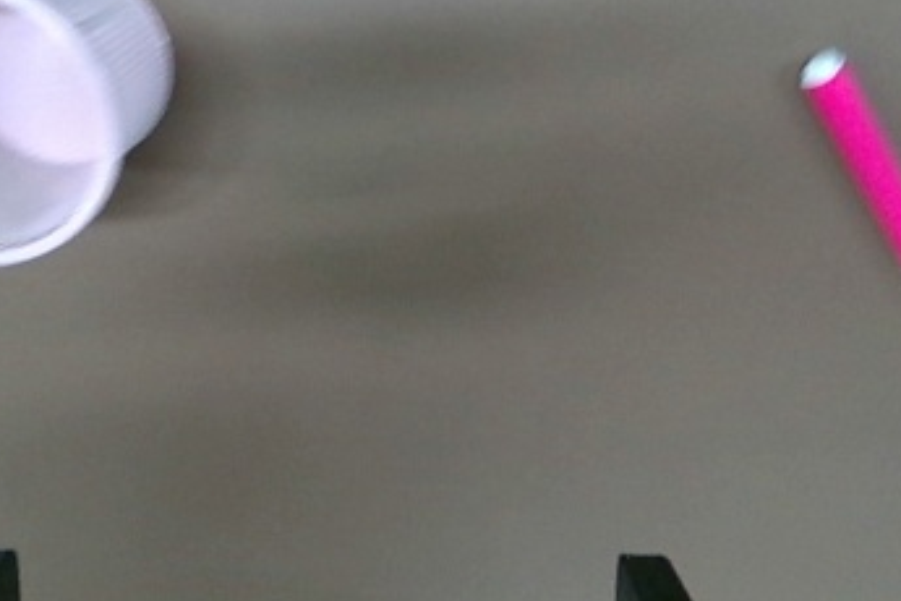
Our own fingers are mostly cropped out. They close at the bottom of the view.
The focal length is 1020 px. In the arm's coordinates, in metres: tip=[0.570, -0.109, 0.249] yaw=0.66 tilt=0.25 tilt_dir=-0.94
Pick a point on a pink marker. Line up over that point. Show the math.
Pink marker: pixel (837, 97)
Where the gripper would land: (361, 142)
Error right in the picture: about 0.185 m
Error up in the picture: about 0.016 m
Picture right, in the arm's axes = (cos(yaw), sin(yaw)) = (cos(0.66), sin(0.66)) = (0.790, 0.613)
Picture up, in the arm's axes = (-sin(yaw), cos(yaw)) = (-0.613, 0.790)
Move = error right * picture right + error up * picture up = 0.185 * (0.790, 0.613) + 0.016 * (-0.613, 0.790) = (0.136, 0.126) m
New position = tip + move = (0.570, -0.109) + (0.136, 0.126) = (0.706, 0.017) m
Distance to move = sqrt(0.136^2 + 0.126^2) = 0.185 m
Lined up before moving (within 0.02 m)? 0.185 >= 0.02, so no
